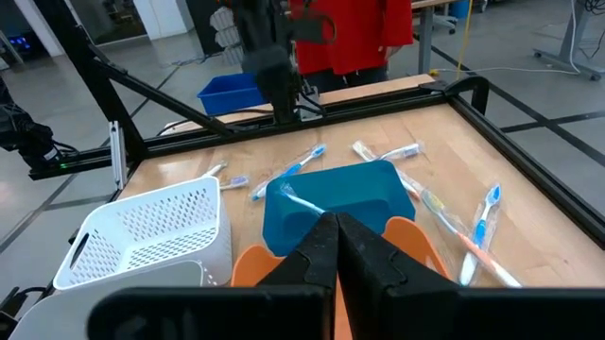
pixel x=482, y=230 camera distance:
39.0 cm
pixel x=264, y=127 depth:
70.3 cm
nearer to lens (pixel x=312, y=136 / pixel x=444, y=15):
Pixel x=312, y=136
